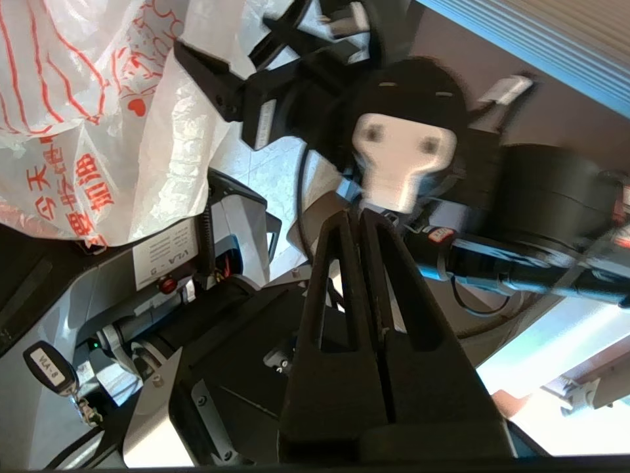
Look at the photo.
<question>depth from camera for point (430, 240)
Report lengths in cm.</question>
<answer>approximately 63.6 cm</answer>
<question>distance camera point (231, 148)
Report lengths in cm.</question>
<answer>approximately 103.9 cm</answer>
<question>point (56, 241) vs point (88, 451), which is further away</question>
<answer>point (56, 241)</answer>
